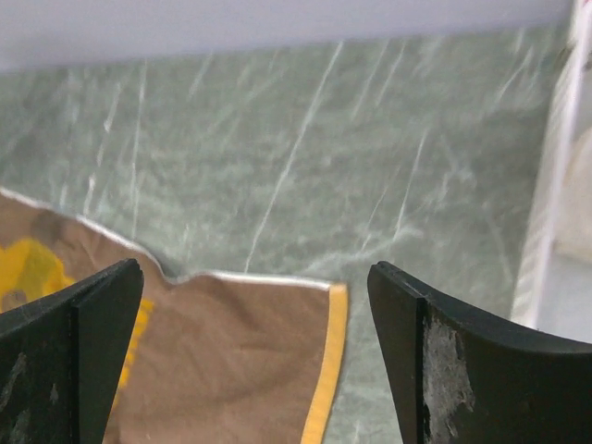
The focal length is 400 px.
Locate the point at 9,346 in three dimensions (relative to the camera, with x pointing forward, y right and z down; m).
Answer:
(0.071, -0.054, 0.023)

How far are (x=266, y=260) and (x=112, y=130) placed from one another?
258 mm

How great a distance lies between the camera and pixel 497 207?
0.33 metres

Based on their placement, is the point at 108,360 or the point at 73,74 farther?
the point at 73,74

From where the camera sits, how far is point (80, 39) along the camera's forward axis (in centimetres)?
46.7

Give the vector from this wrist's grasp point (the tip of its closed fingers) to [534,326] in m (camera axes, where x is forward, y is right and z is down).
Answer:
(0.080, 0.146, 0.039)

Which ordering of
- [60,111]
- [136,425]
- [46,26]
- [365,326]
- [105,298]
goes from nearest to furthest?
[105,298]
[365,326]
[136,425]
[46,26]
[60,111]

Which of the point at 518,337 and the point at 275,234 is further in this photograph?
the point at 275,234

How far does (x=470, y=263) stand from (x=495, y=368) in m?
0.28

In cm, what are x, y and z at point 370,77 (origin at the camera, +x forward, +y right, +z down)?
(39.4, 7.2, -14.1)

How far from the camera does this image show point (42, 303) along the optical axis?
0.311ft

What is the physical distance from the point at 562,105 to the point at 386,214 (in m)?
0.14

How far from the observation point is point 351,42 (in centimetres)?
41.1

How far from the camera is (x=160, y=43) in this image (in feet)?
1.49

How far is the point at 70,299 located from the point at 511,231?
321mm

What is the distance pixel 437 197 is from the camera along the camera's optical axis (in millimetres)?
347

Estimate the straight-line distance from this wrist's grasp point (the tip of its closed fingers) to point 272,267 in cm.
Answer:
22.1

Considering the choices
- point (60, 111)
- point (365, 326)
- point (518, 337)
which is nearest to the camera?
point (518, 337)

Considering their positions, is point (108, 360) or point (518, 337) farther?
point (108, 360)

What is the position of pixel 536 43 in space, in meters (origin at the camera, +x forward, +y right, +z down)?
(0.360, 0.209, -0.155)

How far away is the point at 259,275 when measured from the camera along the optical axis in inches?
14.54

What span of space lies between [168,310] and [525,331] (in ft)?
1.15

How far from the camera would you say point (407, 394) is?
0.11m

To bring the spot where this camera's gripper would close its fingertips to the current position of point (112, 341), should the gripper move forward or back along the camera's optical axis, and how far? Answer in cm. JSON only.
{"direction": "back", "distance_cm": 3.1}

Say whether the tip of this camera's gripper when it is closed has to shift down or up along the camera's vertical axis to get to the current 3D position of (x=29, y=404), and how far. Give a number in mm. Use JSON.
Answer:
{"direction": "down", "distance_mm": 19}

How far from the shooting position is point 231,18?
0.41m

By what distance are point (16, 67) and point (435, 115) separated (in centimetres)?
57.2
